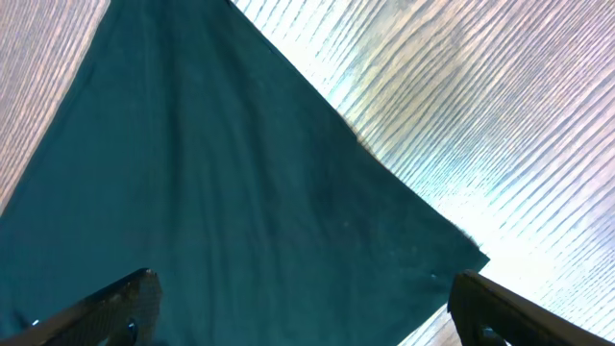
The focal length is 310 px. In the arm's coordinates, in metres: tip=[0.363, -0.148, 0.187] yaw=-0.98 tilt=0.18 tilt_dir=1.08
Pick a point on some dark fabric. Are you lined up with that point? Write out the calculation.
Dark fabric: pixel (204, 178)
Where the gripper would land: (324, 154)
Gap right in the picture: about -0.114 m
Gap up in the picture: about -0.027 m
Picture right, in the arm's axes = (cos(yaw), sin(yaw)) = (cos(-0.98), sin(-0.98)) = (0.557, -0.830)
Picture up, in the arm's axes = (-sin(yaw), cos(yaw)) = (0.830, 0.557)
Move = gap right * picture right + gap up * picture up = -0.114 * (0.557, -0.830) + (-0.027) * (0.830, 0.557) = (-0.086, 0.080) m
Target = tip + move = (0.363, -0.148) + (-0.086, 0.080) = (0.277, -0.068) m
Length of the move = sqrt((-0.086)^2 + 0.080^2) = 0.117 m
Lined up (within 0.02 m)? 0.117 >= 0.02, so no
